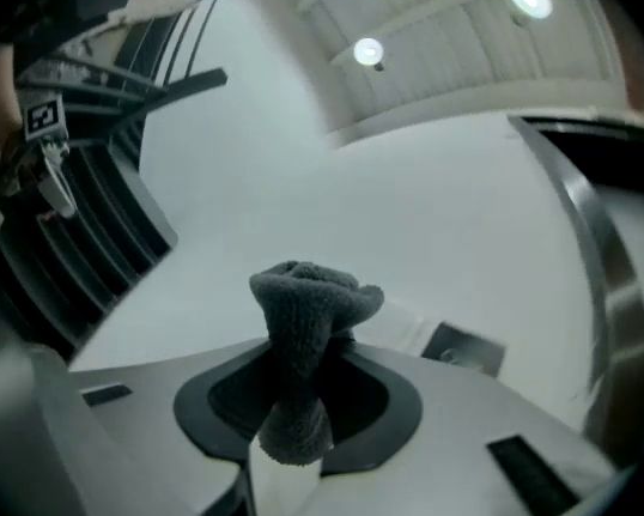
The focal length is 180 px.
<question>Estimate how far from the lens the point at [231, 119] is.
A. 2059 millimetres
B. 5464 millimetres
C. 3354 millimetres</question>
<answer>A. 2059 millimetres</answer>
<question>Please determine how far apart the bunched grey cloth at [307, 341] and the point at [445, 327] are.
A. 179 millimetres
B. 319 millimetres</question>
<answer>A. 179 millimetres</answer>
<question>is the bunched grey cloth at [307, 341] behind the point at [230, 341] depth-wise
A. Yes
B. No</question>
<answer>B. No</answer>
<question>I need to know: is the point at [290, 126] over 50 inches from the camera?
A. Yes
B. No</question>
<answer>A. Yes</answer>
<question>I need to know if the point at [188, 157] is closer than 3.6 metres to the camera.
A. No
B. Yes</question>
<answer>B. Yes</answer>
